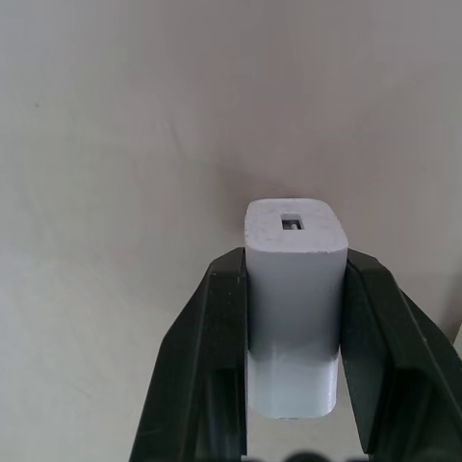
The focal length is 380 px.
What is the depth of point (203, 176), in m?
0.103
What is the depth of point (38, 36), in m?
0.088
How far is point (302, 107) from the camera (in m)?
0.096
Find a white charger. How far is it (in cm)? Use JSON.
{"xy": [294, 290], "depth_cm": 8.0}
